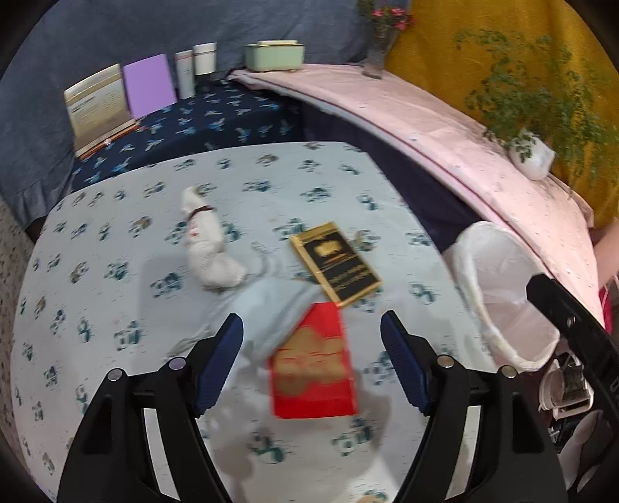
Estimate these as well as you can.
> Is the point at column 286, row 449 farther from the camera than the point at column 262, row 49?
nope
> Along the viewing direction, how far away is the point at column 452, row 213? Round it. Spell it out.
twenty inches
> What's the spatial distance between the point at column 165, row 277 and the point at column 286, row 449? Round it. Spell it out.
eight inches
> Which object has the greater depth, the point at column 411, row 124 or the point at column 327, row 189?
the point at column 411, row 124
> The point at column 165, row 277 closer than the point at column 233, row 410?
nope
> How far apart, point to point, are the point at column 262, row 49 and the point at column 411, row 124? Round it. Spell it out.
twenty-one inches
